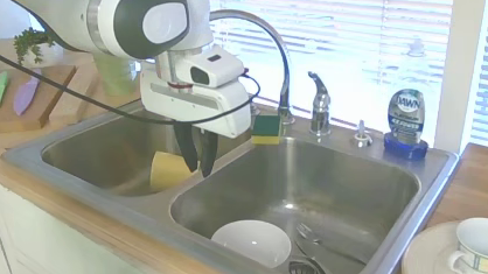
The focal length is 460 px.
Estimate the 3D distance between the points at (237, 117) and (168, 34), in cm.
15.1
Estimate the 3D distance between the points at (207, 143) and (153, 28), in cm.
22.3
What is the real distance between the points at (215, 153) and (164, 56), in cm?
17.7
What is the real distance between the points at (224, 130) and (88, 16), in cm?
23.0
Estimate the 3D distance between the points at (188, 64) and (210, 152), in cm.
15.4
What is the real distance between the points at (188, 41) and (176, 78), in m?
0.056
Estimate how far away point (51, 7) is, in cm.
55.5
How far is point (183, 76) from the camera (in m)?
0.627
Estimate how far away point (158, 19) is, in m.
0.533
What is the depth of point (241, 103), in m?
0.638
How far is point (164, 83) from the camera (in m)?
0.693
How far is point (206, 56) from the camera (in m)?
0.633
